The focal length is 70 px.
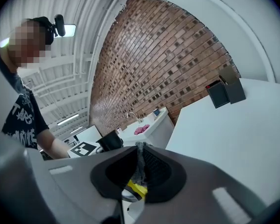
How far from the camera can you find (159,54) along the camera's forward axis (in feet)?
2.105

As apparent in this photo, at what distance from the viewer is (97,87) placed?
5.949 ft

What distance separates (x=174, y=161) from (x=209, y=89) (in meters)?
0.400

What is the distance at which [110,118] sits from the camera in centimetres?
200.4

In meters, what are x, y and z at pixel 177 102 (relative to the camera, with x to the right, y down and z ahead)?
(0.409, -0.106, 0.754)

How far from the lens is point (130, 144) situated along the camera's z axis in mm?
785

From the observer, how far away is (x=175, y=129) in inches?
15.94

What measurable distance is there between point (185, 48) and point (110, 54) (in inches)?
46.79

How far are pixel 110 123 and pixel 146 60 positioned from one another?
201.0cm

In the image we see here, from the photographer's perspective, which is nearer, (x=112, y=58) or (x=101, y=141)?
(x=101, y=141)

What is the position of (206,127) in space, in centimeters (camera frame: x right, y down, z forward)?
(27.3, 6.7, 23.9)

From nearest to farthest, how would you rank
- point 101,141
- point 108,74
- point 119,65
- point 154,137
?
point 101,141 → point 154,137 → point 119,65 → point 108,74

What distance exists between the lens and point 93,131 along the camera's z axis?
3.555 metres

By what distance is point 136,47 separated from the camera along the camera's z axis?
73.9 cm

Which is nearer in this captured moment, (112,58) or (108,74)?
(112,58)

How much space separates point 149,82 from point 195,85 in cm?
50.1

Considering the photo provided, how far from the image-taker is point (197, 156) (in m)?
0.173
